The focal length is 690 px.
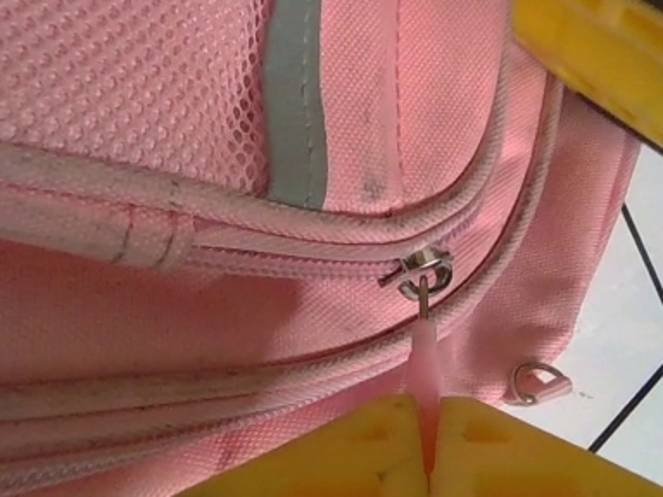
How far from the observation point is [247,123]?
0.324 feet

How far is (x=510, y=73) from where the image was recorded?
0.136 m

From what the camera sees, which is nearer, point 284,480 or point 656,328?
point 284,480

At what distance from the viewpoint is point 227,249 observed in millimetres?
98

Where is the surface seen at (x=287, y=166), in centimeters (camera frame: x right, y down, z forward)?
(-0.6, -1.2, 10.1)

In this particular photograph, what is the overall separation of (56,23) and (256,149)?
31mm

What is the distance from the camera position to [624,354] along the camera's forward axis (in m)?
0.260

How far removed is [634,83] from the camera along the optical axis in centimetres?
13.1

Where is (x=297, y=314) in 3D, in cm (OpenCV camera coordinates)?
(-0.5, 1.1, 11.6)

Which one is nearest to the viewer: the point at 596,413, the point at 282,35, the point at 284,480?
the point at 284,480

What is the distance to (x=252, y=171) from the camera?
10.0cm

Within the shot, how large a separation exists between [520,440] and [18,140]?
66 millimetres

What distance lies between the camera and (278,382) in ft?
0.375

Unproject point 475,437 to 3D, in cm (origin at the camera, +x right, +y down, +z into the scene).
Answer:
(1.7, 2.2, 8.2)

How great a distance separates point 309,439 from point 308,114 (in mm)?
45

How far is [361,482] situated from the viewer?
74 mm

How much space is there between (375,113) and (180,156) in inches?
1.39

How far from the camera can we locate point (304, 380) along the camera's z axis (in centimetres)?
11.7

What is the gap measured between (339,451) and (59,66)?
0.055m

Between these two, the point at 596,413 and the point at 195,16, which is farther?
the point at 596,413

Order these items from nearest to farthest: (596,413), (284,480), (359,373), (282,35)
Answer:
(284,480) → (282,35) → (359,373) → (596,413)

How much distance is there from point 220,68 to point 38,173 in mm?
28

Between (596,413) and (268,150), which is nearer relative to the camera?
(268,150)
